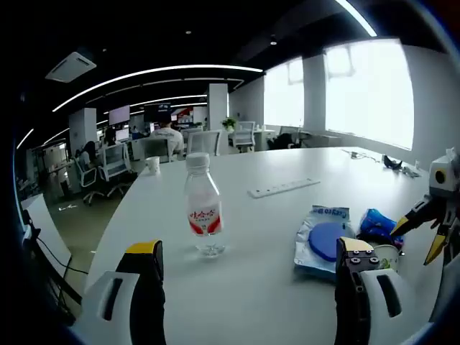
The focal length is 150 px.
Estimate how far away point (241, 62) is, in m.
3.585
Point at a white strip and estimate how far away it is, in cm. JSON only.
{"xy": [184, 66], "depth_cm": 290.7}
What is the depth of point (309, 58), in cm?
237.6
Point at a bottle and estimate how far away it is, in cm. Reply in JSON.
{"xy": [202, 192], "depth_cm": 19.6}
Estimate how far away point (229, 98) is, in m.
6.260
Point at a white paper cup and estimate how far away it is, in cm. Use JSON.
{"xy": [152, 162], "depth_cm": 63.4}
